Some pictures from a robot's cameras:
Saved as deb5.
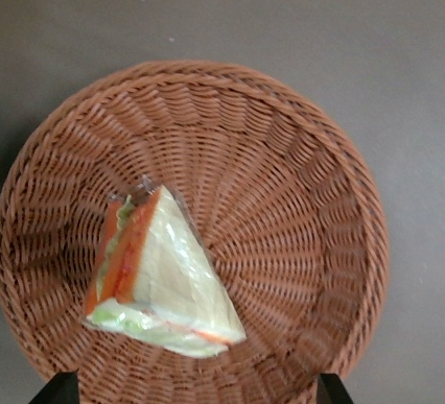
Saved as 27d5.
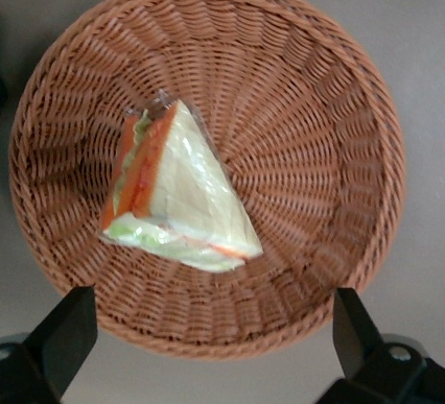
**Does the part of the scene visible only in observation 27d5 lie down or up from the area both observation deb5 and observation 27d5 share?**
Down

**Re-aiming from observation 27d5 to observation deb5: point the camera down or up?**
Up

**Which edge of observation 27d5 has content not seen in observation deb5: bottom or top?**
Bottom

